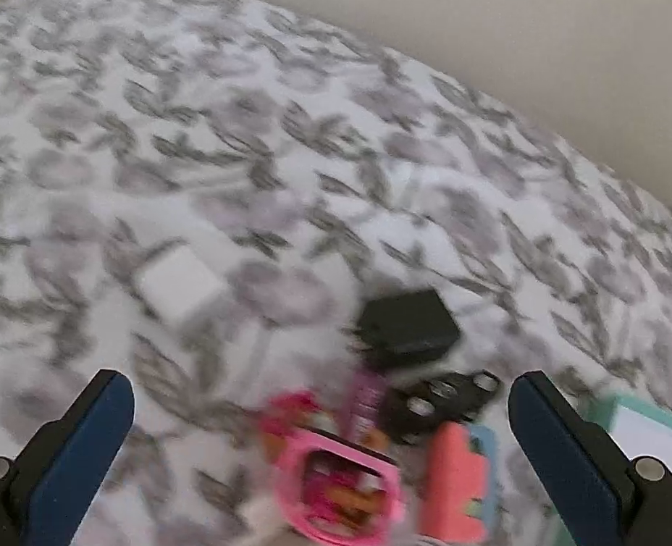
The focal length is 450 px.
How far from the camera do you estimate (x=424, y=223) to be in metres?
0.31

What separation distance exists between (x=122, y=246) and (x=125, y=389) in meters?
0.20

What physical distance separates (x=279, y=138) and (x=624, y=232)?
1.086 ft

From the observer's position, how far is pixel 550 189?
370mm

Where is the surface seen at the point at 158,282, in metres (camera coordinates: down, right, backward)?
(0.006, -0.100, -0.239)

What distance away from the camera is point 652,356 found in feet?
0.97

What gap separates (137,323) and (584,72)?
46.8 centimetres

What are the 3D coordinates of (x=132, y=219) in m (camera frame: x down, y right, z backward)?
(-0.035, -0.137, -0.276)

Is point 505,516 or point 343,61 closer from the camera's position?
point 505,516

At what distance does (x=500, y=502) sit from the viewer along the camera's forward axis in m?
0.23

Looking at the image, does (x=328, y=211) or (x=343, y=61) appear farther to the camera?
(x=343, y=61)

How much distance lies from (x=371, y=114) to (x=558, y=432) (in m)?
0.34

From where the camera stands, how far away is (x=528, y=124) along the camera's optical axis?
0.42 meters

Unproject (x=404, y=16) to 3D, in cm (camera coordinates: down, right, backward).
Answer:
(-28.1, 7.8, -42.9)

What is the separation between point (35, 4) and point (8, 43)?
0.350ft

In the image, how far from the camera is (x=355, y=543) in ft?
0.56

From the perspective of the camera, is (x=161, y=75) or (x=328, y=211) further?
(x=161, y=75)

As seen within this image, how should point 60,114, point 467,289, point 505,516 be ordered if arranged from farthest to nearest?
point 60,114 → point 467,289 → point 505,516

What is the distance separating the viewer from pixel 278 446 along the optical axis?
201 mm

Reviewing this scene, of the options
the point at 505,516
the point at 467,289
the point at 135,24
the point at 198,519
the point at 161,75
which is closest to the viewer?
the point at 198,519

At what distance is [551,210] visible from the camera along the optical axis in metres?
0.35

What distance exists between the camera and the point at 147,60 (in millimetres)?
377

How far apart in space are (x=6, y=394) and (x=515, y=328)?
325 mm
